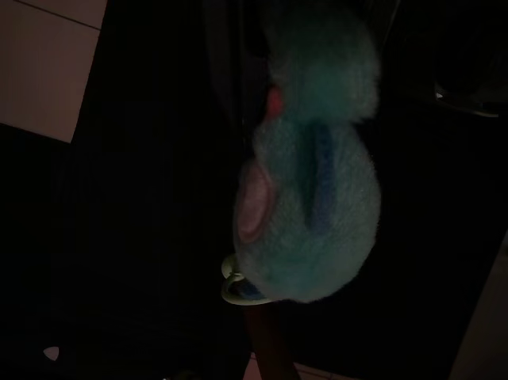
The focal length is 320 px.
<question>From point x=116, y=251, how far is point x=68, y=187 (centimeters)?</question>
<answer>17.7cm</answer>
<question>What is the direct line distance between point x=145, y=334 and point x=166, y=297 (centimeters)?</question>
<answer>11.0cm</answer>
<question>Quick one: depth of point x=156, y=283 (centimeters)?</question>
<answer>75.1cm</answer>
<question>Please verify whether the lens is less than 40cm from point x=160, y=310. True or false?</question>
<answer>false</answer>
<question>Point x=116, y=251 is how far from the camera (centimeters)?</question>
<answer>72.6cm</answer>
